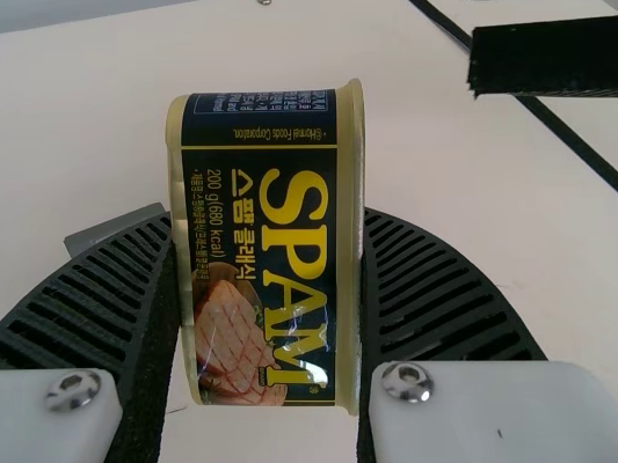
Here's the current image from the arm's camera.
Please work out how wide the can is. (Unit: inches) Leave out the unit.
2
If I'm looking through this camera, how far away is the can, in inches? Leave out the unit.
4
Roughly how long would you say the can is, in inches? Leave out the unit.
3
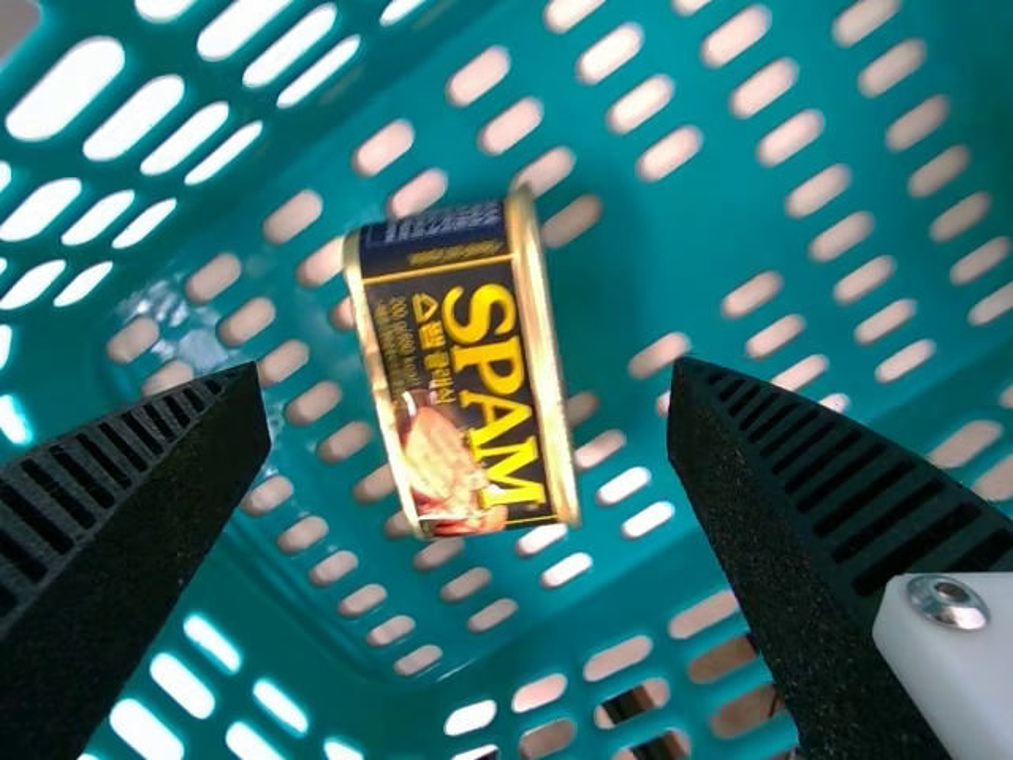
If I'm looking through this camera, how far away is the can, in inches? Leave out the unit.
6
